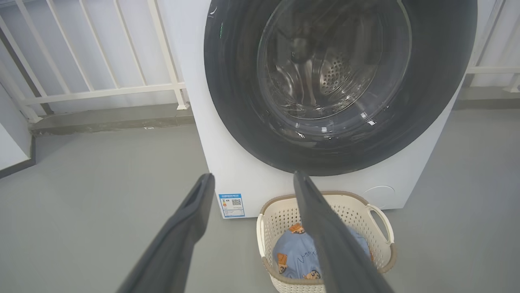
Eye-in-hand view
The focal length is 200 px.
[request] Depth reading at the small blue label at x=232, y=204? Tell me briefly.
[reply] The range from the camera to the small blue label at x=232, y=204 is 613 mm.
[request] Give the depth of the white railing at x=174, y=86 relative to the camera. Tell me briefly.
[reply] The white railing at x=174, y=86 appears at a camera distance of 1168 mm.
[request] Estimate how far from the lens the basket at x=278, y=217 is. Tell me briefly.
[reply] From the viewpoint of this photo, the basket at x=278, y=217 is 574 mm away.
